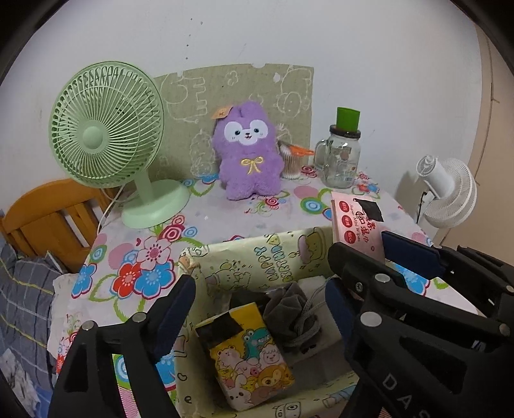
(1) Would a 62 millimeters slot accommodate the purple plush toy seen at 243,140 widthwise?
Solution: No
